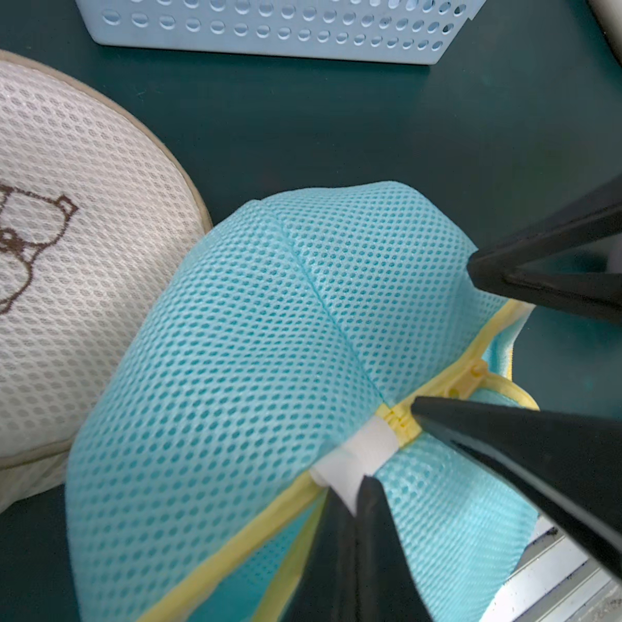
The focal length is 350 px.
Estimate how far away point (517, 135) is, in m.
0.343
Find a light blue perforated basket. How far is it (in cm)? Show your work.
Position in the image: (388, 31)
Endpoints: (89, 32), (457, 32)
Apparent size = 457 - 89 = 368 px
True size ≈ 25.3 cm
Distance = focal length · true size / apparent size = 350 · 25.3 / 368 = 24.1 cm
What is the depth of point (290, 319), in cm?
11.7
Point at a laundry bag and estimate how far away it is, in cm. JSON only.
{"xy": [36, 212], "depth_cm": 14.0}
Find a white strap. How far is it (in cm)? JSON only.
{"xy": [354, 461], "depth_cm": 9.7}
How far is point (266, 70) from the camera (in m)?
0.257
